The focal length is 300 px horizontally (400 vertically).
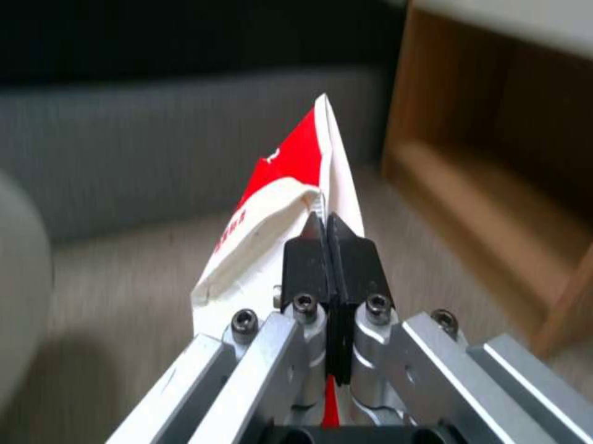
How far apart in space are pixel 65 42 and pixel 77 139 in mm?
98

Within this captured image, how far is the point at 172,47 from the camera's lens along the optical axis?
0.451m

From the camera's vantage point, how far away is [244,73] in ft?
1.645

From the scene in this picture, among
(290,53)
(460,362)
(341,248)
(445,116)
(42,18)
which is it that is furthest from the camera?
(445,116)

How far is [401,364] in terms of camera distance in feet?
0.264

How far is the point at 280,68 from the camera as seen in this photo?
1.717 feet

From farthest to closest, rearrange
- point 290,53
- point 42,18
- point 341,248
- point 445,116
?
point 445,116 > point 290,53 > point 42,18 > point 341,248

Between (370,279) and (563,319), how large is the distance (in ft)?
1.441

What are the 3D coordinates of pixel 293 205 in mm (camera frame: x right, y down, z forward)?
(-1, -6, 144)

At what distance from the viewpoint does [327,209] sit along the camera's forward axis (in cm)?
14.1

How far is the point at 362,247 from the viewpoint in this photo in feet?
0.382

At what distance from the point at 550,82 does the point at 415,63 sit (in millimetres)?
291

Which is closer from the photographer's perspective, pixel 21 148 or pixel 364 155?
pixel 21 148

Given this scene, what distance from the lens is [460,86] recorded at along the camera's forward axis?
0.650 metres

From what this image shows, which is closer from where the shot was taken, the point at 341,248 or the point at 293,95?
the point at 341,248

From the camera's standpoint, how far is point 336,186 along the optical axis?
15.1 centimetres

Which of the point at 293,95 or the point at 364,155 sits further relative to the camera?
the point at 364,155

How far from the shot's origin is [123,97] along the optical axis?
44.0 centimetres

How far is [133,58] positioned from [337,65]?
346 mm

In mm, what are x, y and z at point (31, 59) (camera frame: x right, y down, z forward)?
(-354, -162, 399)

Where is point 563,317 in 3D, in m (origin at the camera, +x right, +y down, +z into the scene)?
(0.349, 0.095, 0.388)

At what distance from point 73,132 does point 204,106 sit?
0.188 m

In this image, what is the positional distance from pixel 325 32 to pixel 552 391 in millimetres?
553
